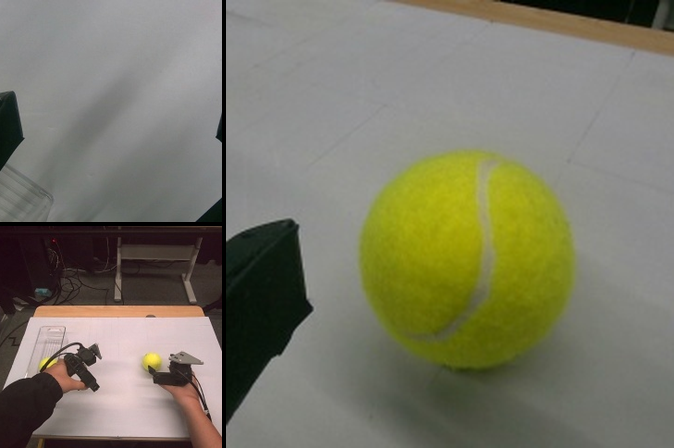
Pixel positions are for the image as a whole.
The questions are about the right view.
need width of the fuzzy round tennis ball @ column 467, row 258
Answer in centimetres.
Something like 6cm.
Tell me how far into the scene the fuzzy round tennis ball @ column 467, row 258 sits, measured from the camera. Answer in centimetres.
10cm, roughly.
